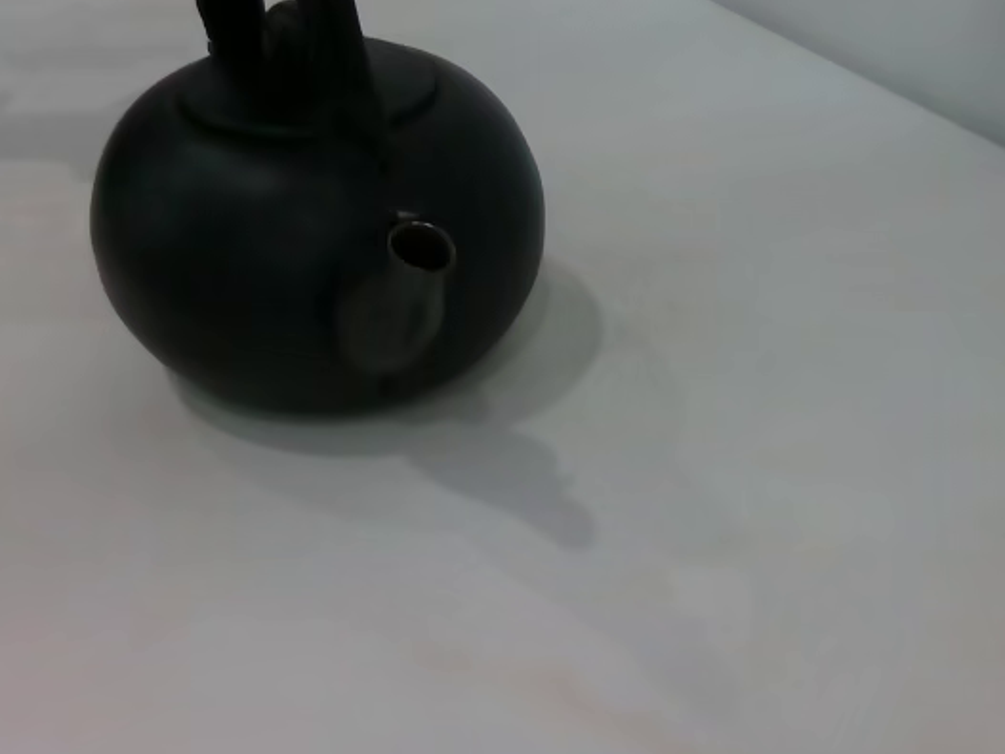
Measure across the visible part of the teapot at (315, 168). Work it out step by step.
Actual span ≈ 12.3 cm
Opposite edges: (131, 106), (542, 244)
Span in pixels = √((542 - 131)² + (244 - 106)²) = 434 px
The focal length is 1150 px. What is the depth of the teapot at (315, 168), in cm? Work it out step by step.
Distance = focal length · actual span / span in pixels = 1150 · 12.3 / 434 = 32.6 cm
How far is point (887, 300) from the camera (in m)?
0.397
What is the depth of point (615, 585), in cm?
29.1
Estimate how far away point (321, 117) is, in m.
0.304
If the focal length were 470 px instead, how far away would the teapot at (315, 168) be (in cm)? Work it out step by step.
Distance = focal length · actual span / span in pixels = 470 · 12.3 / 434 = 13.3 cm
